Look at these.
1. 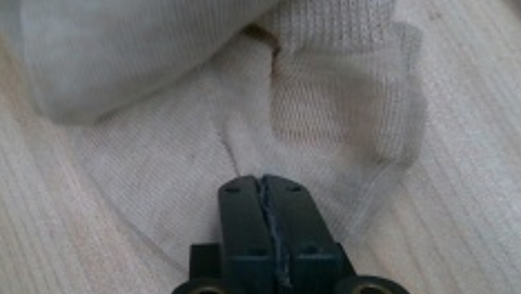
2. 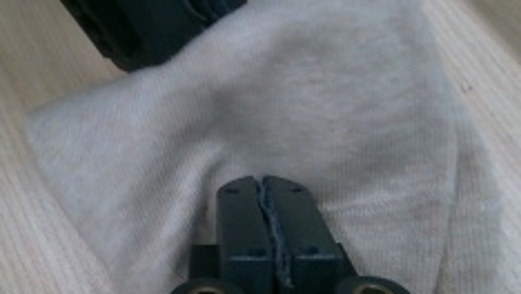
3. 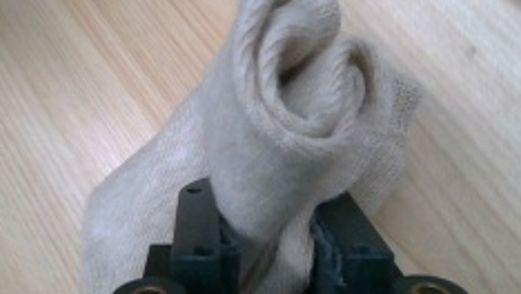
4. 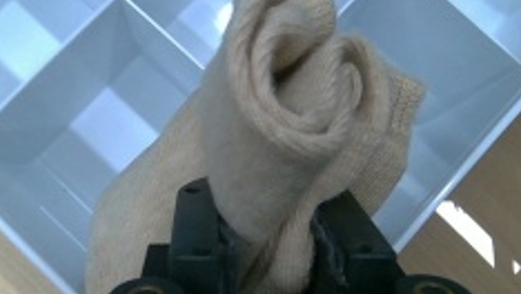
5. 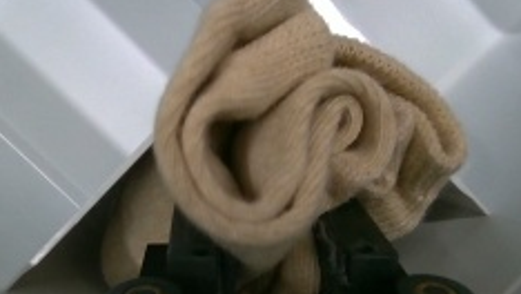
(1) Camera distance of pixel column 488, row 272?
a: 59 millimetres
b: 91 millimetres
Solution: b
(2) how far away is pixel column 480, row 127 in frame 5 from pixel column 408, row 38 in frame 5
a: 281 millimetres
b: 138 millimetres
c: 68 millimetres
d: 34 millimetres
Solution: d
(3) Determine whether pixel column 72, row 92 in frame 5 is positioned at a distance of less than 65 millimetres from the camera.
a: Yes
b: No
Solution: b
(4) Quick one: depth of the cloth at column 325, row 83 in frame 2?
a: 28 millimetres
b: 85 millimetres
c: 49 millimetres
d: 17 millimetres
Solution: b
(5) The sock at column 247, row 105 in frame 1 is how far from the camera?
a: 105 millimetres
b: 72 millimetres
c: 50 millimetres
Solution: a
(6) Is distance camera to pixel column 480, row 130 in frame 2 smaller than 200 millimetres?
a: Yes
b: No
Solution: a
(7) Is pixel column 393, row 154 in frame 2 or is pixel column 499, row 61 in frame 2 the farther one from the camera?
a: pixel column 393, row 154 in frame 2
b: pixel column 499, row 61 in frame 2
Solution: b
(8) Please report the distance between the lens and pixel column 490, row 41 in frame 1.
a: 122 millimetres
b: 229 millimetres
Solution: a
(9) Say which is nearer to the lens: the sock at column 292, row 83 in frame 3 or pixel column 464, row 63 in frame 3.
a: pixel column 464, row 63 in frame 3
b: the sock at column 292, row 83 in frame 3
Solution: b
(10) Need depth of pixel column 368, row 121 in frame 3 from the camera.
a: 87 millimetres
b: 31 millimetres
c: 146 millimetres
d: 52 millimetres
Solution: a
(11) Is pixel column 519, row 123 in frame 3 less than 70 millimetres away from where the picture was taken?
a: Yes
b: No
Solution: b
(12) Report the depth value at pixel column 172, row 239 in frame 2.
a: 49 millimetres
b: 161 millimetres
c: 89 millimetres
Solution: c
